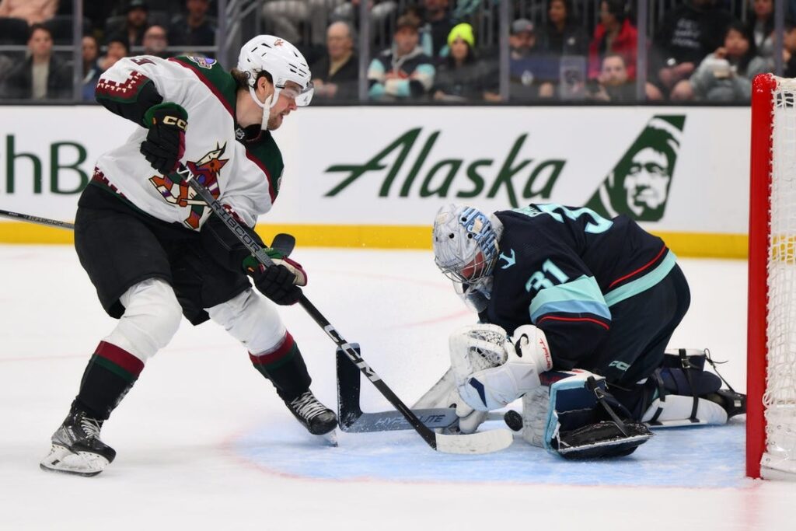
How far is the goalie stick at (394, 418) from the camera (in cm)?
628.5
